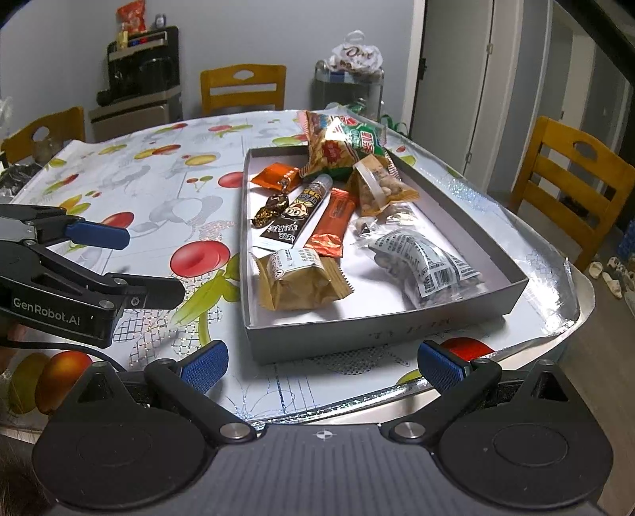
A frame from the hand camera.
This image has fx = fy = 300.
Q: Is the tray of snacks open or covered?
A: Open
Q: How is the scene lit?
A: The table is brightly lit, with some glare on the shiny plastic wrapping.
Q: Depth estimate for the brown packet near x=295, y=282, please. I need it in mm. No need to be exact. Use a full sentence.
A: The brown packet near x=295, y=282 appears at a camera distance of 181 millimetres.
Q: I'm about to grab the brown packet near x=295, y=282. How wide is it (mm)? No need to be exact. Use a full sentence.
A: The width across the brown packet near x=295, y=282 works out to 56 millimetres.
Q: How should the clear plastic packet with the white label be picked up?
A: Pinch it gently, avoiding crushing the contents.
